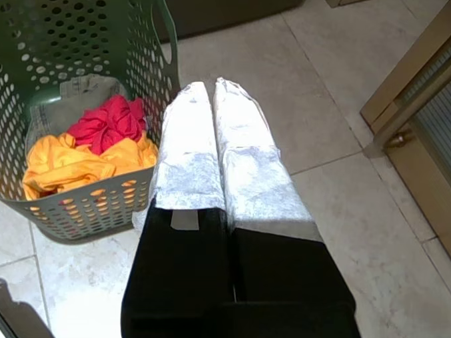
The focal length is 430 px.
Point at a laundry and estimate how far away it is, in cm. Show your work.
Position in the image: (62, 163)
Opposite edges: (26, 171), (148, 139)
Span in pixels = √((148 − 26)² + (171 − 139)²) = 126 px
Real span ≈ 20.6 cm
Distance = focal length × real span / span in pixels = 430 × 20.6 / 126 = 70.3 cm
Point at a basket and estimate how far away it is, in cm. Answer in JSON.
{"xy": [54, 16], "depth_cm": 78.0}
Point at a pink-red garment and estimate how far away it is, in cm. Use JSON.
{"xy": [112, 123], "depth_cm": 74.6}
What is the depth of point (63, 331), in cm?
70.4
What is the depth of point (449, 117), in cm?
73.4
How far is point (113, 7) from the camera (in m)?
0.791
